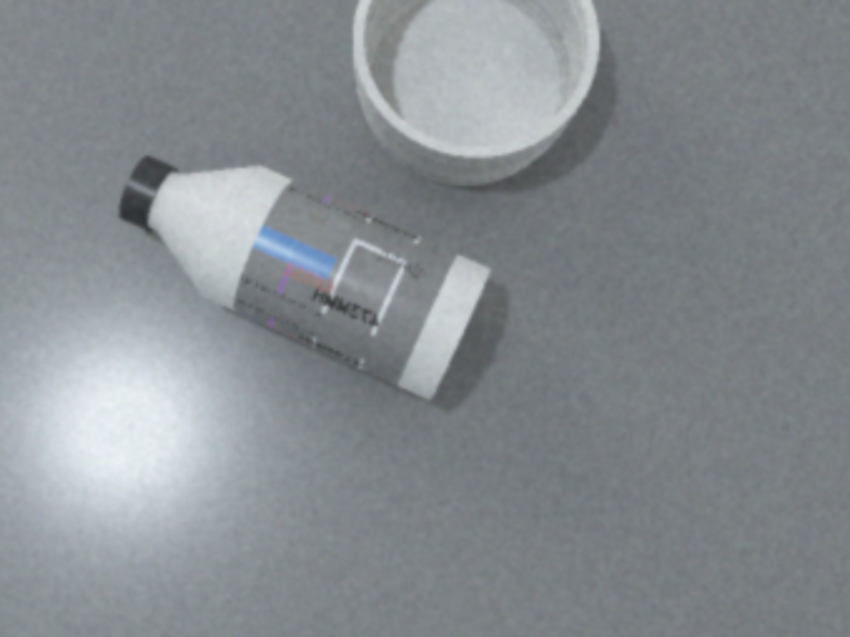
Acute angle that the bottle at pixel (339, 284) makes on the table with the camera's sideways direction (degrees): 24
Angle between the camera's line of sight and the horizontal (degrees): 80
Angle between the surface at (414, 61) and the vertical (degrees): 90
